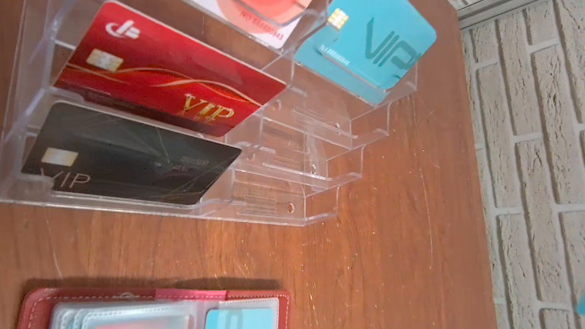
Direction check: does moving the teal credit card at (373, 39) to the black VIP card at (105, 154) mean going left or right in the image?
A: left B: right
A: left
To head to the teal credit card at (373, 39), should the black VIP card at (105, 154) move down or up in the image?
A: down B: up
B: up
